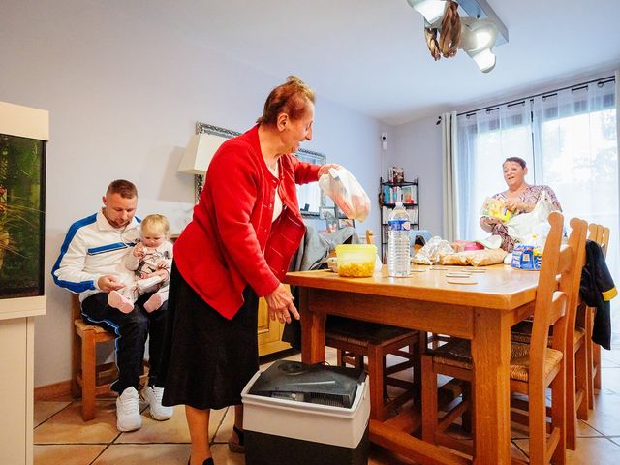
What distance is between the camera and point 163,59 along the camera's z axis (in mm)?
2699

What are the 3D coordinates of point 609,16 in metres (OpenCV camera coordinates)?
(2.20, -1.58, 2.72)

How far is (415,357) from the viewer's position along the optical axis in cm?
196

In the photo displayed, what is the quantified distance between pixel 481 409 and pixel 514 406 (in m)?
0.97

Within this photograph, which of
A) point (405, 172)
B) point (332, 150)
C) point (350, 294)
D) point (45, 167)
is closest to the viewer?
point (45, 167)

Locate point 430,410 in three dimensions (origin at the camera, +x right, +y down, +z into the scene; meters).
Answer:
(0.45, 0.66, 1.37)

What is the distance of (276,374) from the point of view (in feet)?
3.86

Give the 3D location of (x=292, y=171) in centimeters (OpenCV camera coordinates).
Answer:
(-7, -23, 141)

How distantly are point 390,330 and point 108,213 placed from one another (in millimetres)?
1647

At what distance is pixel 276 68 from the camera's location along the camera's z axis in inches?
133

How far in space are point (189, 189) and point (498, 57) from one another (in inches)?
115

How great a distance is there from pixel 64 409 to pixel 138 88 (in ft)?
6.67

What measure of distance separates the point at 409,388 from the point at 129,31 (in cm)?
286

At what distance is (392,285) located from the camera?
111 cm

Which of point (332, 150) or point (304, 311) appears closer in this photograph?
point (304, 311)

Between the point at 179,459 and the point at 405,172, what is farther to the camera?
the point at 405,172

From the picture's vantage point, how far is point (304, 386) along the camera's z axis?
1.08 m

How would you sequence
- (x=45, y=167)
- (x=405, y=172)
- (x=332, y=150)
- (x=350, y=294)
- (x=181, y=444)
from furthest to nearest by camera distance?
(x=405, y=172), (x=332, y=150), (x=181, y=444), (x=350, y=294), (x=45, y=167)

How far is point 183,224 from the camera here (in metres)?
2.81

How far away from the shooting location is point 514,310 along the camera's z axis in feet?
3.68

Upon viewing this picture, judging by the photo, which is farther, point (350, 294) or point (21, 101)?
point (21, 101)

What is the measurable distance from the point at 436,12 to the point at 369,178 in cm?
270

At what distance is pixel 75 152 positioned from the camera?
2.28 meters
